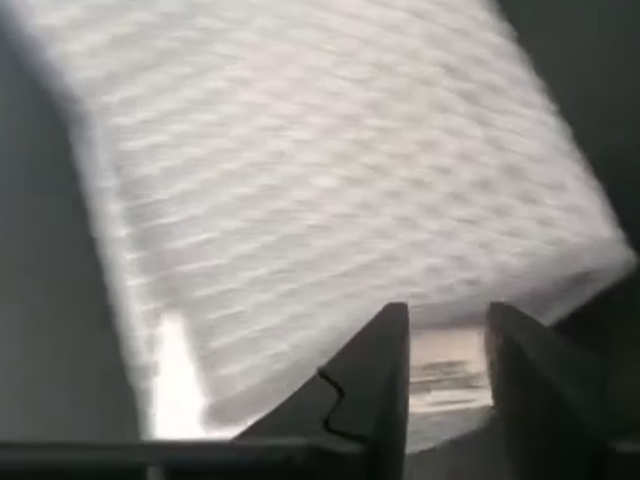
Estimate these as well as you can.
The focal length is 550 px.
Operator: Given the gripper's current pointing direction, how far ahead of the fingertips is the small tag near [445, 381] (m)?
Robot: 0.025 m or so.
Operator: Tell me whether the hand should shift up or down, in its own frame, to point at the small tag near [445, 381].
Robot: Go down.
